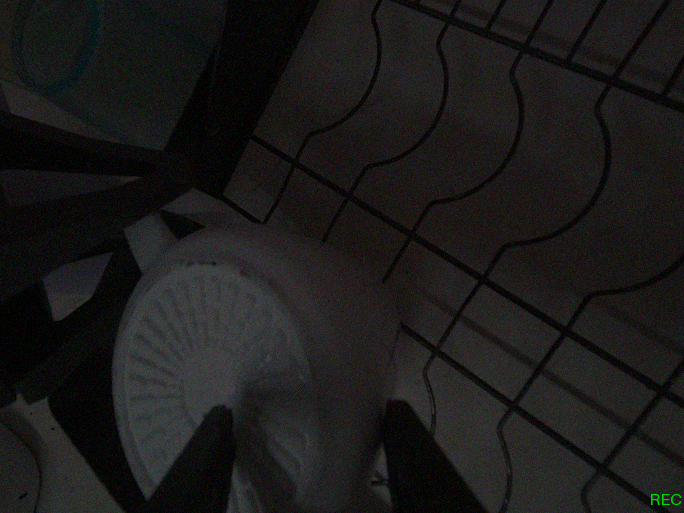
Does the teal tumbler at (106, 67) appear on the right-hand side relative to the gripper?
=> nope
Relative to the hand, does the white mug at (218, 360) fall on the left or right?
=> left
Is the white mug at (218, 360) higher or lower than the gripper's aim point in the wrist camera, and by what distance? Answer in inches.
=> 0.6 inches up
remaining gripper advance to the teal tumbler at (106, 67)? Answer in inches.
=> 4.4 inches
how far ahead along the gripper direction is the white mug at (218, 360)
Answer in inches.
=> 0.4 inches
